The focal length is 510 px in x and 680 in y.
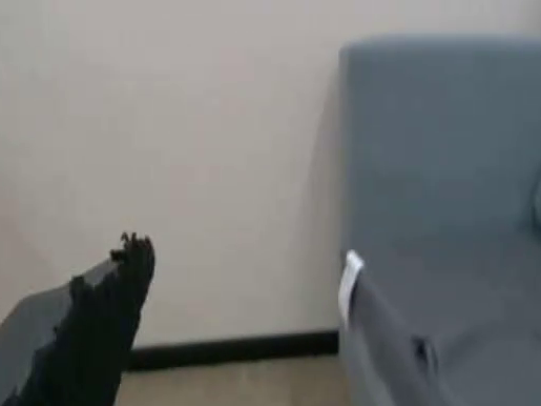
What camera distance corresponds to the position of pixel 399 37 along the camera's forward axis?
106.8cm

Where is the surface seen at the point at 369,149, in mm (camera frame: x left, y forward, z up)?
(-205, 1046, 81)

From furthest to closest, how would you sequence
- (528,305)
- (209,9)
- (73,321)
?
1. (209,9)
2. (528,305)
3. (73,321)

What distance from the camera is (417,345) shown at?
0.587 m

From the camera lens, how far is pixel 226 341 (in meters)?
1.255

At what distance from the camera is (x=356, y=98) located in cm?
104.3

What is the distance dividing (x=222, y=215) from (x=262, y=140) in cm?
16.0

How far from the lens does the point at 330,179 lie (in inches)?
47.54

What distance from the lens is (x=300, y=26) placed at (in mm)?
1151

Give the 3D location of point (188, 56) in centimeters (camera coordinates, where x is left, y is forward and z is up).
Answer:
(17.3, 115.3, 23.6)

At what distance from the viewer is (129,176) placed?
3.892 ft

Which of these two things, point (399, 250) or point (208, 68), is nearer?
point (399, 250)

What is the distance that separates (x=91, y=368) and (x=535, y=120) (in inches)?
43.36

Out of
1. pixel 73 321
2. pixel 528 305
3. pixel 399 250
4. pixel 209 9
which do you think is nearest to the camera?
pixel 73 321

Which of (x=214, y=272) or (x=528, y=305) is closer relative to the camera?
(x=528, y=305)

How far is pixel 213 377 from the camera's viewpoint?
47.94 inches

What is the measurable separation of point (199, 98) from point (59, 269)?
43.5 cm

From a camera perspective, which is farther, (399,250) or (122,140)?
(122,140)

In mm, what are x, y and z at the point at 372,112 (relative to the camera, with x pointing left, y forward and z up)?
(-210, 1042, 138)

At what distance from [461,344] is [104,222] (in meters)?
0.866

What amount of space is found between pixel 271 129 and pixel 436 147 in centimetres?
37.1

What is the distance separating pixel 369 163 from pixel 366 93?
107 millimetres

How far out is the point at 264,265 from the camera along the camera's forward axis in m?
1.232
